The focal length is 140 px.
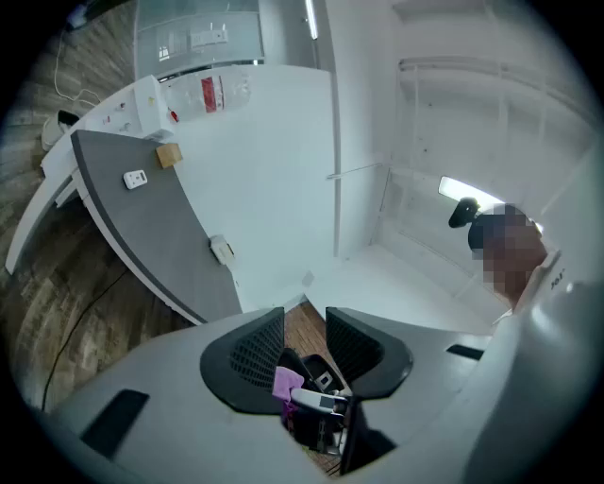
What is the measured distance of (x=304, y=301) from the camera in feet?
6.72

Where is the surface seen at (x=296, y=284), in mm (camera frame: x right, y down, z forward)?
(-110, 644, 1968)

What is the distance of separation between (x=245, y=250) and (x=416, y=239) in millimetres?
2459

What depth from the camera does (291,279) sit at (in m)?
1.86

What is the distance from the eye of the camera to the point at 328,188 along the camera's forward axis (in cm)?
146.8

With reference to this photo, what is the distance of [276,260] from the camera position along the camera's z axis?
155.7cm

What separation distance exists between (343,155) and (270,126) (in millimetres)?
789

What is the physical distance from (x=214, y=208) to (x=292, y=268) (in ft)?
3.74

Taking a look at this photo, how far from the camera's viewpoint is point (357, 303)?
5.886 feet

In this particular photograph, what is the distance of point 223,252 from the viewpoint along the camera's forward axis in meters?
0.99

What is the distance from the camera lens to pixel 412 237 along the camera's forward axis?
78.73 inches

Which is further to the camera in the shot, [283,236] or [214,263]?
[283,236]

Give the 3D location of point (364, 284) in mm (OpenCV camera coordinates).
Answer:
(912, 685, 2006)

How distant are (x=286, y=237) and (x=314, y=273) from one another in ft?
2.88

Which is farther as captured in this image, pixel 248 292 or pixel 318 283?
pixel 318 283

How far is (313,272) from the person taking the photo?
6.756ft

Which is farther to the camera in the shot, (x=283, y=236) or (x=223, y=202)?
(x=283, y=236)
